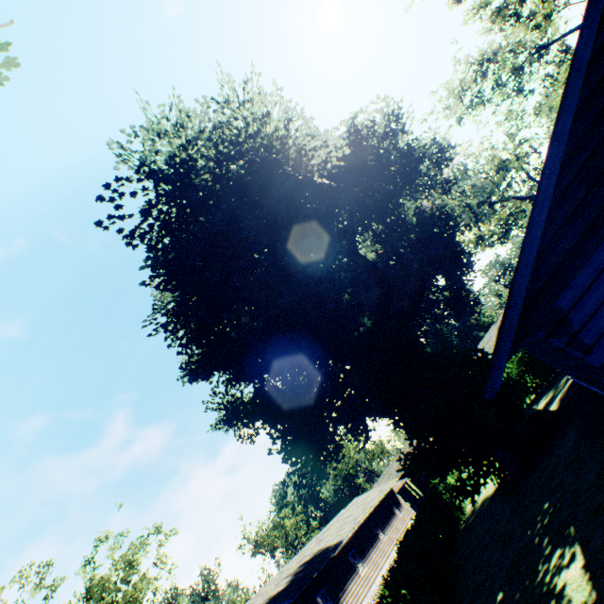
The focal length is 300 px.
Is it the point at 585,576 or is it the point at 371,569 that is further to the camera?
the point at 371,569

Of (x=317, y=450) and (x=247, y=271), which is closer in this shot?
(x=247, y=271)

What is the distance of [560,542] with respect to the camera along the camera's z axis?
326 inches

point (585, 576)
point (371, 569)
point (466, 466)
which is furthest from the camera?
point (371, 569)

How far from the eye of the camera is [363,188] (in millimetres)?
17297

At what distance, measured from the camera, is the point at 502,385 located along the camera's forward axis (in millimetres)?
16688

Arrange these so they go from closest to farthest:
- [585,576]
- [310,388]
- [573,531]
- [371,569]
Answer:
[585,576] → [573,531] → [310,388] → [371,569]

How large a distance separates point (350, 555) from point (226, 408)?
1788 cm

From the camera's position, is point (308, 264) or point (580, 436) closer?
point (580, 436)

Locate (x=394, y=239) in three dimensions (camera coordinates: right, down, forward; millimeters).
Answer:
(6775, -4621, 22234)

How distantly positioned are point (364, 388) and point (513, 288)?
52.9 feet

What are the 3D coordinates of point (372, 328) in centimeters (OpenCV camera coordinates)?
(454, 174, 1950)

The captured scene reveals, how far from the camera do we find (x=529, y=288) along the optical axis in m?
5.01

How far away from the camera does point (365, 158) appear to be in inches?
674

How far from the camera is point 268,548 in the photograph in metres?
61.9

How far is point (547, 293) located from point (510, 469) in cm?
1513

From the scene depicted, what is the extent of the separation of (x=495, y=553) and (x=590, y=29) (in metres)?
15.5

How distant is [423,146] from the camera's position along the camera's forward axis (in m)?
17.8

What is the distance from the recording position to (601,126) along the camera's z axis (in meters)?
4.76

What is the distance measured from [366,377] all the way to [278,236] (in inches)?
403

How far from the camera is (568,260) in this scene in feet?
15.7

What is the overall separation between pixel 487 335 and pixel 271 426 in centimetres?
3269

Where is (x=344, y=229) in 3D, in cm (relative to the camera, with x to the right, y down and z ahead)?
(290, -487, 2038)
